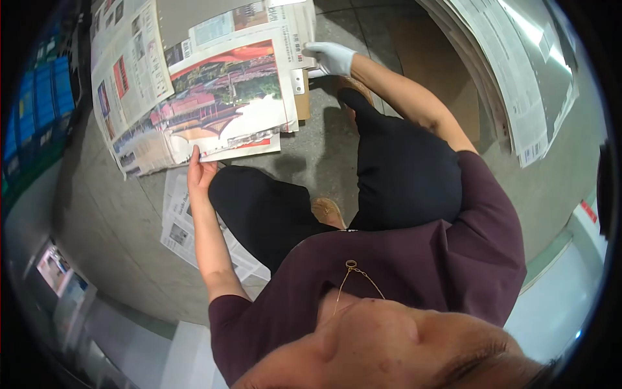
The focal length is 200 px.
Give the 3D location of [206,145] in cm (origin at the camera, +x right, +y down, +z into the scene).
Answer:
(-25.6, -11.4, 44.6)

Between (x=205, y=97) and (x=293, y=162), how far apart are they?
35.4 cm

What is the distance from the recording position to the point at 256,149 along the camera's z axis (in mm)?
481

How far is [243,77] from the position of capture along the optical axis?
407mm

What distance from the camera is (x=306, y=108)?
46.5 centimetres

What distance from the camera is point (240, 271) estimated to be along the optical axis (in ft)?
3.31

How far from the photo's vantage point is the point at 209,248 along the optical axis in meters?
0.40

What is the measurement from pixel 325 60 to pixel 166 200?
886mm

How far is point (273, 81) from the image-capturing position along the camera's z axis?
16.65 inches

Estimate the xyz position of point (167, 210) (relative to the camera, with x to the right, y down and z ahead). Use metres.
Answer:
(-0.703, 0.097, 0.814)

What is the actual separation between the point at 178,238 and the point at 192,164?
715 mm

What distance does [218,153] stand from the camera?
1.496ft

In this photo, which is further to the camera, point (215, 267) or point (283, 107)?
point (283, 107)

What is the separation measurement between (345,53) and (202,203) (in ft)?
1.51

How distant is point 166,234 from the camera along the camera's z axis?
902 mm

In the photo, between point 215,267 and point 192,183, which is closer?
point 215,267

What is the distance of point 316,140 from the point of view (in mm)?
625

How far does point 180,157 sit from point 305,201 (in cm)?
39.1

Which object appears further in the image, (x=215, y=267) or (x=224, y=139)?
(x=224, y=139)

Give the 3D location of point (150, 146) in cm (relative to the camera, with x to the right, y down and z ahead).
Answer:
(-50.8, -14.4, 48.3)

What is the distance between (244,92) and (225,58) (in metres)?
0.11
